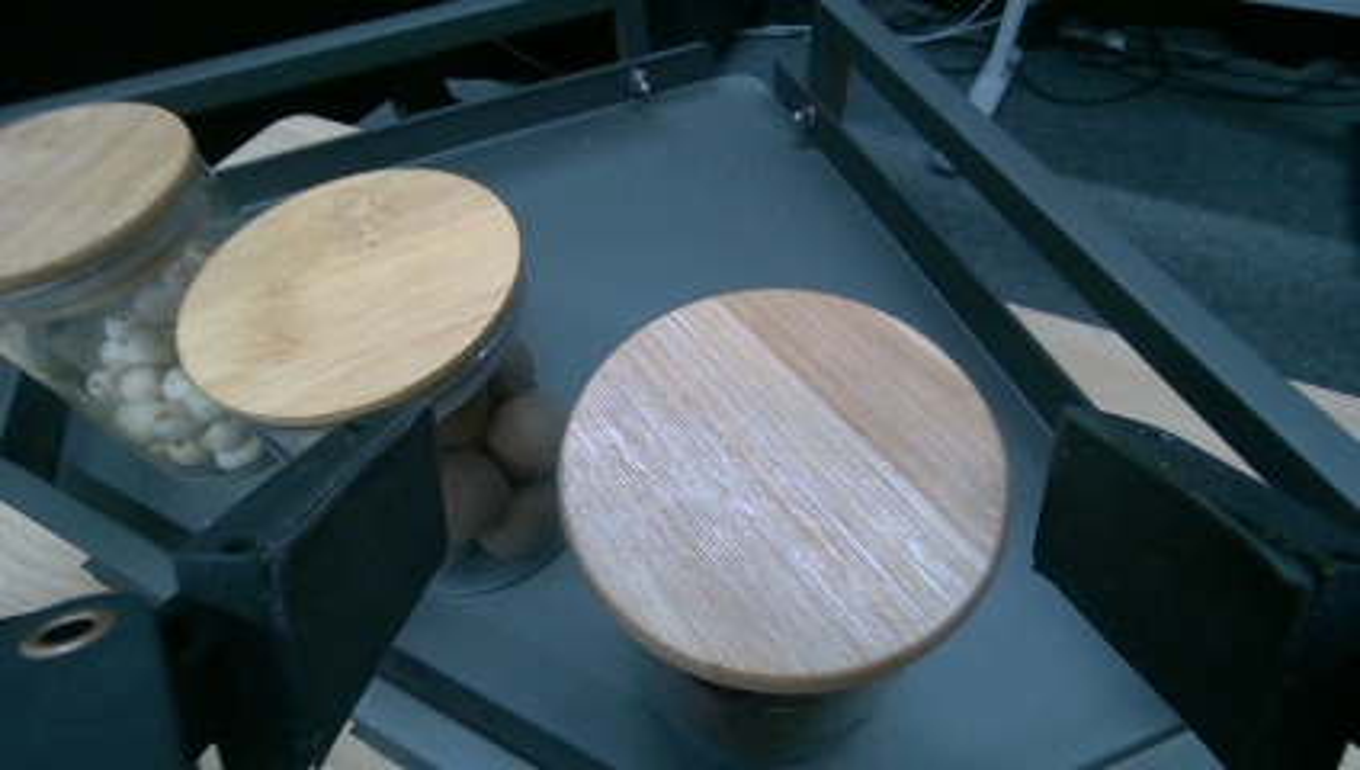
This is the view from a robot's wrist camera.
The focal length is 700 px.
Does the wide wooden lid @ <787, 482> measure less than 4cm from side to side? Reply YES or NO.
NO

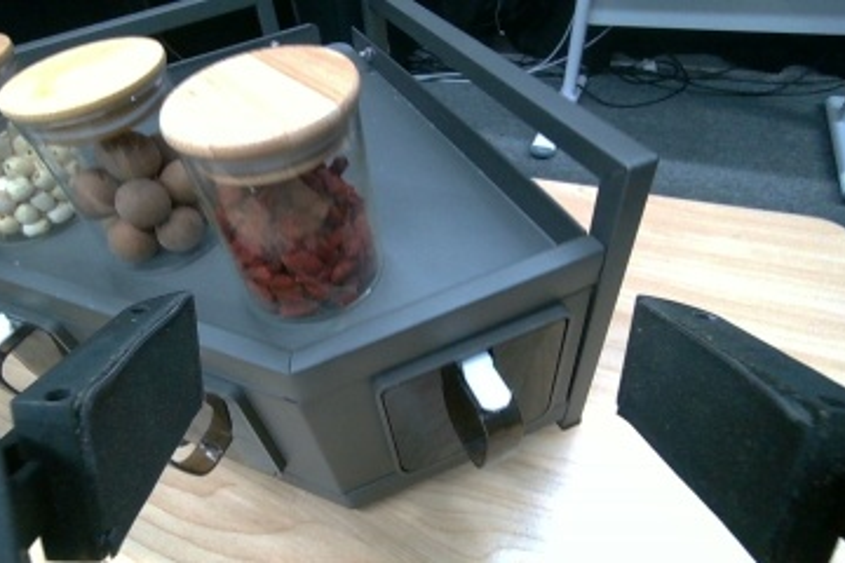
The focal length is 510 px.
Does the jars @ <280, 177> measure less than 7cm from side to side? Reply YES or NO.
YES

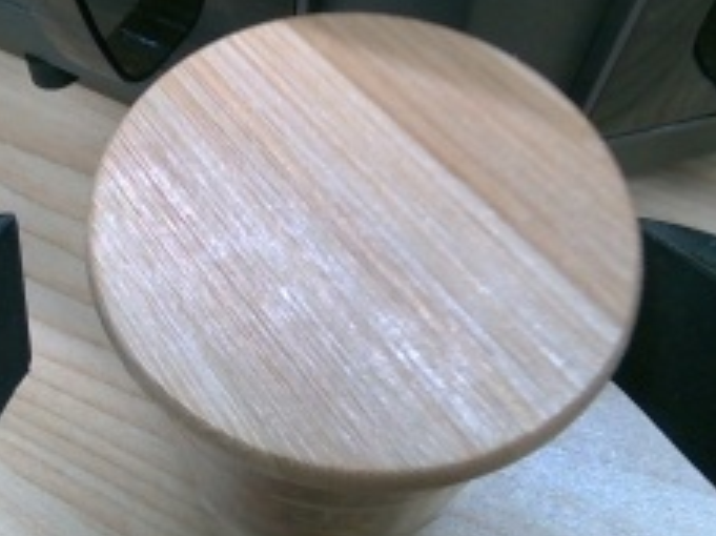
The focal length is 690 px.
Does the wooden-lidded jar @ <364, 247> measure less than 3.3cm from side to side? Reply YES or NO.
NO

